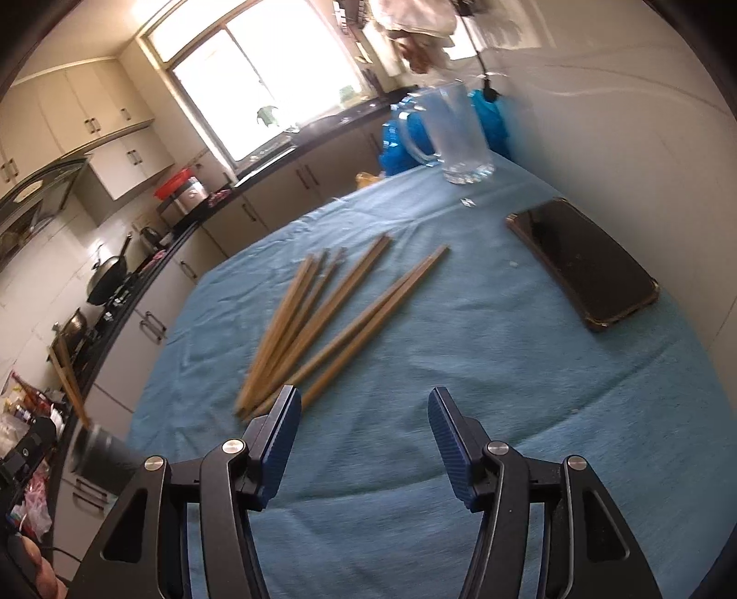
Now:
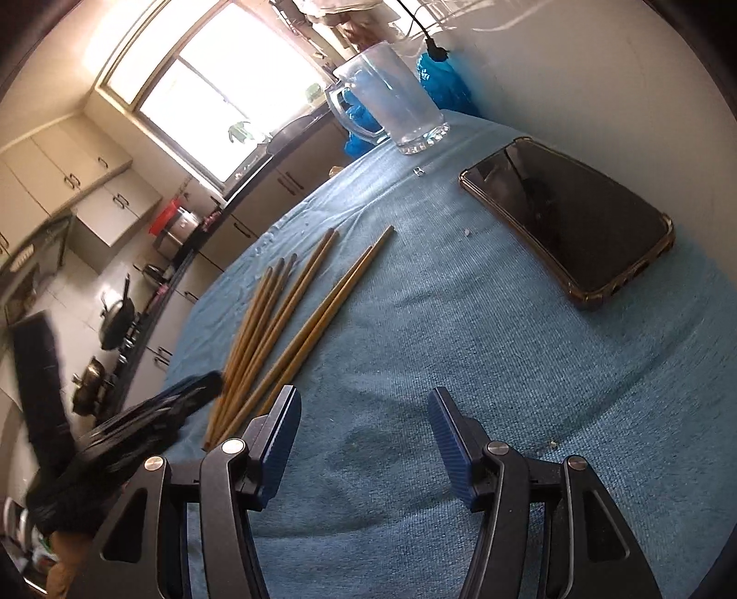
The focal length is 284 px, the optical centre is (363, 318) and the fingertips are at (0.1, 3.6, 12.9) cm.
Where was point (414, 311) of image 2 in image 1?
[472, 315]
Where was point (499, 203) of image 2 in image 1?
[540, 247]
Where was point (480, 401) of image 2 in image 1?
[526, 380]
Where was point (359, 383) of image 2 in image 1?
[427, 363]
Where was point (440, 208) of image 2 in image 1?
[489, 239]
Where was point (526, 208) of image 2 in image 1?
[560, 255]
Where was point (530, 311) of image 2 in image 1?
[559, 327]
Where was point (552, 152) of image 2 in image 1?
[582, 217]
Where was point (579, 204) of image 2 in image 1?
[597, 261]
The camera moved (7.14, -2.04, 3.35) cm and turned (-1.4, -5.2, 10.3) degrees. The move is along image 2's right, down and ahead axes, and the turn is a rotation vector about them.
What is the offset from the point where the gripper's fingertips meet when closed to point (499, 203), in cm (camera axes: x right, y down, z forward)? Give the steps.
In image 1: (540, 247)
Lens distortion: too large to triangulate
Depth by eye ≈ 16.1 cm
Right of the camera ≈ 9.0 cm
Down from the camera ≈ -7.6 cm
Offset = (right, down, depth) − fingertips = (9.0, -7.6, 16.1) − (0.1, 3.6, 12.9) = (8.9, -11.2, 3.2) cm
Would the fingertips close on that exact spot? no
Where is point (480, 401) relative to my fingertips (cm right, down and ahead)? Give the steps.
In image 1: (526, 380)
Lens distortion: too large to triangulate
Depth by eye ≈ 11.2 cm
Right of the camera ≈ 5.1 cm
Down from the camera ≈ 3.6 cm
Offset = (right, down, depth) − fingertips = (5.1, 3.6, 11.2) − (0.1, 3.6, 12.9) = (5.0, 0.0, -1.7) cm
Would the fingertips close on that exact spot? maybe
